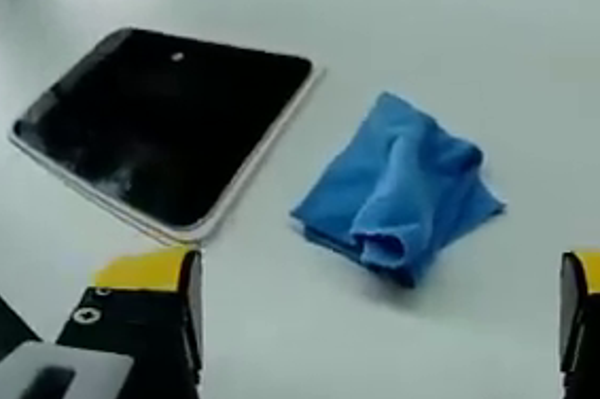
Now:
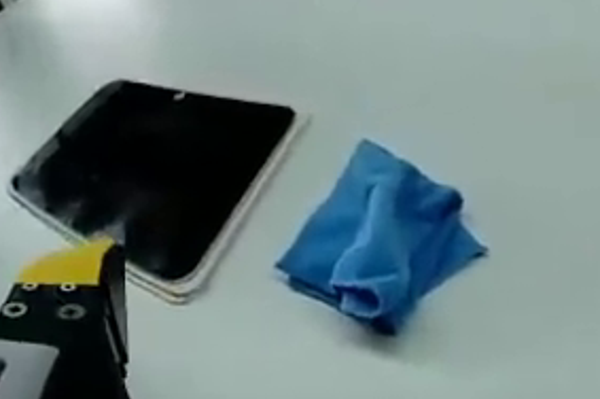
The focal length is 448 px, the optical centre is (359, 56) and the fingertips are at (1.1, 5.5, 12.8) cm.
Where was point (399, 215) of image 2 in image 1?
[422, 166]
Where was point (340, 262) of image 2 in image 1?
[362, 210]
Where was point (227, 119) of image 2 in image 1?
[243, 70]
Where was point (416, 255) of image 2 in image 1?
[438, 208]
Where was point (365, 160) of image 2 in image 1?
[385, 112]
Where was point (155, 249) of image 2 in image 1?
[162, 195]
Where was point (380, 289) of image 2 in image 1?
[405, 238]
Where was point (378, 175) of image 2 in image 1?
[400, 126]
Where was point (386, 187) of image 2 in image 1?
[409, 138]
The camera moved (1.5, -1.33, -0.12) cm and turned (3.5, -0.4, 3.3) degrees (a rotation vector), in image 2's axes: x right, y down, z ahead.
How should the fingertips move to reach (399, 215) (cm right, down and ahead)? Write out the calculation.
Match in image 1: (422, 166)
Lens distortion: small
With the camera's turn undone = (422, 166) rotated by (-3.5, 0.4, -3.3) degrees = (433, 192)
Parallax in x = 433 − 399 = 34 px
Pixels from centre = 433 − 359 = 74 px
Depth = (focal length × move right − pixels from centre × move ahead) ÷ parallax = (448 × 1.5 − 74 × (-0.12)) ÷ 34 = (672 − (-8.88)) ÷ 34 = 680.88 ÷ 34 = 20.0 cm
Right of the camera ≈ 1.9 cm
Down from the camera ≈ 7.4 cm
Offset = (right, down, depth) − fingertips = (1.9, 7.4, 20.0) − (1.1, 5.5, 12.8) = (0.8, 1.9, 7.2) cm
If I closed now, would that point be between the fingertips? no
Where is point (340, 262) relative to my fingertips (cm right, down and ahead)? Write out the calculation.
Match in image 1: (362, 210)
Lens distortion: noticeable, but triangulation still works here
With the camera's turn undone = (362, 210) rotated by (-3.5, 0.4, -3.3) degrees = (375, 241)
Parallax in x = 375 − 340 = 35 px
Pixels from centre = 375 − 359 = 16 px
Depth = (focal length × move right − pixels from centre × move ahead) ÷ parallax = (448 × 1.5 − 16 × (-0.12)) ÷ 35 = (672 − (-1.92)) ÷ 35 = 673.92 ÷ 35 = 19.3 cm
Right of the camera ≈ -0.9 cm
Down from the camera ≈ 9.6 cm
Offset = (right, down, depth) − fingertips = (-0.9, 9.6, 19.3) − (1.1, 5.5, 12.8) = (-2.0, 4.1, 6.5) cm
If I closed now, would that point be between the fingertips? no
